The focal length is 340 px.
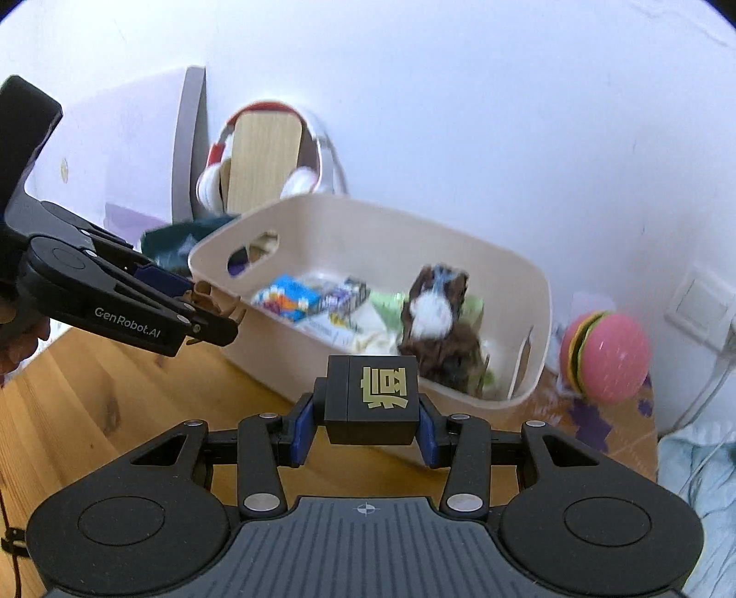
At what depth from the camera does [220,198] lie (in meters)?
0.499

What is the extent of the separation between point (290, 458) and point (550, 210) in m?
0.418

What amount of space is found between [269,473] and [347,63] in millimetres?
474

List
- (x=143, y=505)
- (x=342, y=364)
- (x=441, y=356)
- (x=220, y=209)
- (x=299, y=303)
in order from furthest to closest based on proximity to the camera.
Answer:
(x=220, y=209), (x=299, y=303), (x=441, y=356), (x=342, y=364), (x=143, y=505)

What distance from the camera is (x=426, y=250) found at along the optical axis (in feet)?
1.272

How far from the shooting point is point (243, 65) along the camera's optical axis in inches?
15.25

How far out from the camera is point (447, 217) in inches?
17.25

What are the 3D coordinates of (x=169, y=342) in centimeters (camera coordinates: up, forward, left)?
(-1.0, 15.6, 10.7)

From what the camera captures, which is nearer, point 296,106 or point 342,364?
point 342,364

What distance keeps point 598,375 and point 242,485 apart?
0.343m

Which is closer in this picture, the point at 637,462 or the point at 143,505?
the point at 143,505

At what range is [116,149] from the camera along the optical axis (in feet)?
1.688

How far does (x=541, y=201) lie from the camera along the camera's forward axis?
37.5 centimetres

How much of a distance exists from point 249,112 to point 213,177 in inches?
4.66

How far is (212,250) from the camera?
0.302 meters

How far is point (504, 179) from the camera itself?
38.0 centimetres

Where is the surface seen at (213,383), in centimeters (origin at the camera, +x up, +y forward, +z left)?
(-6.0, 30.3, 15.7)

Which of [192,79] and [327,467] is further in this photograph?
[192,79]

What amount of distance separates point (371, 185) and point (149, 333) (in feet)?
1.238

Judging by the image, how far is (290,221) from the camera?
38.8cm

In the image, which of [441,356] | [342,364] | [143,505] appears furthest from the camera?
[441,356]

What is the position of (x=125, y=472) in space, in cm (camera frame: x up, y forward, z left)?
(-3.3, 5.5, 5.5)

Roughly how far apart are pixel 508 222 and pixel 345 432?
388mm
